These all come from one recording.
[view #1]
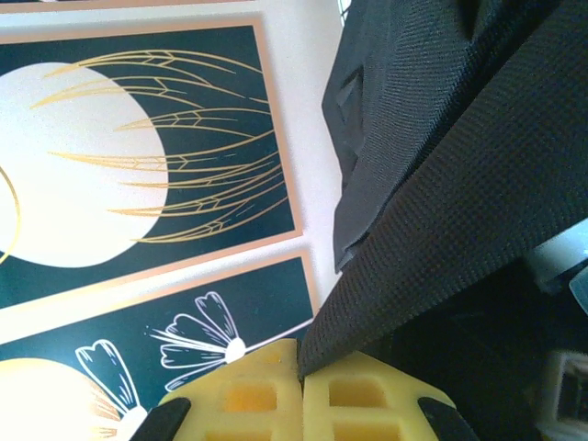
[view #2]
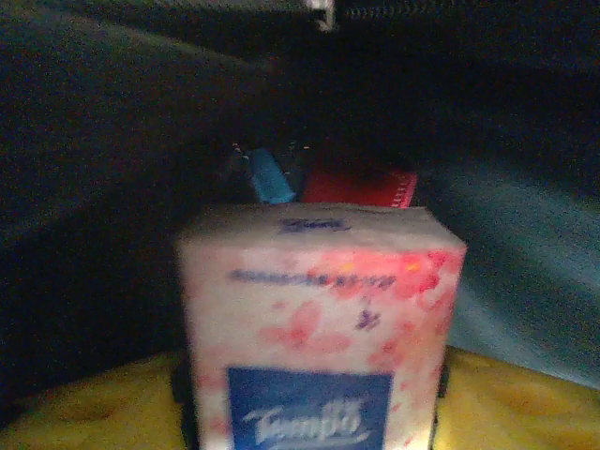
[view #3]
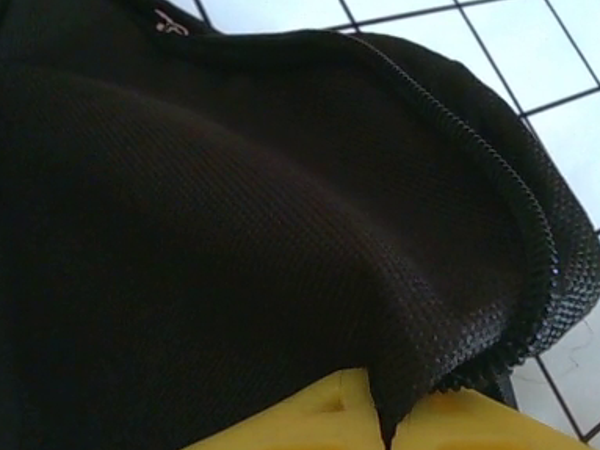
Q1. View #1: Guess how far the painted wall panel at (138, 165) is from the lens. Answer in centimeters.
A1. 48.7cm

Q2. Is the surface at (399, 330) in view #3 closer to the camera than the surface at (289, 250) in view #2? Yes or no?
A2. no

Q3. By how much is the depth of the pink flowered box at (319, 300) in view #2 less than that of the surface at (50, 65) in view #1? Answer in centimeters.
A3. 38.0cm

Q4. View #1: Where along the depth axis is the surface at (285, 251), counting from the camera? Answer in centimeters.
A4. 56.6cm

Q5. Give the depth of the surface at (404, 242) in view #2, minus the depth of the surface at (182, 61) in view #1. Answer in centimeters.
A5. -43.0cm

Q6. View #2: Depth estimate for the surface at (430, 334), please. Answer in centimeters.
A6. 6.9cm

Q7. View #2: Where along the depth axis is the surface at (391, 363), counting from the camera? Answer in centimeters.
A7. 6.9cm

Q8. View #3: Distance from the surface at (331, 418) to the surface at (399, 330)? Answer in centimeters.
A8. 1.5cm

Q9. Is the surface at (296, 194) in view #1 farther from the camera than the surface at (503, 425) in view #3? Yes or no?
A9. yes

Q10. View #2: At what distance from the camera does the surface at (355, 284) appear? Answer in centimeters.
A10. 6.4cm

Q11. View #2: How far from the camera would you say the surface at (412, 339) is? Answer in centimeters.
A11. 6.8cm

